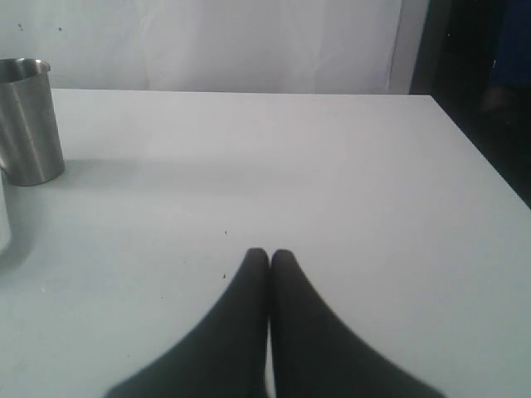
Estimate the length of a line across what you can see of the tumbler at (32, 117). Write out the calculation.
Physical size ~ 14.0 cm
Edges: (32, 59), (32, 185)
Size in pixels = 185 - 59 = 126 px
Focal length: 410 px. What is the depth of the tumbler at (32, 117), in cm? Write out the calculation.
Depth = focal length * physical size / size in pixels = 410 * 14.0 / 126 = 45.6 cm
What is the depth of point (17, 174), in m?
0.453
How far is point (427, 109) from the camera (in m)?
0.682
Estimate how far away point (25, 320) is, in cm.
31.0
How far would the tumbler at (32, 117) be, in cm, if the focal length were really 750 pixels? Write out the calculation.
Depth = focal length * physical size / size in pixels = 750 * 14.0 / 126 = 83.3 cm
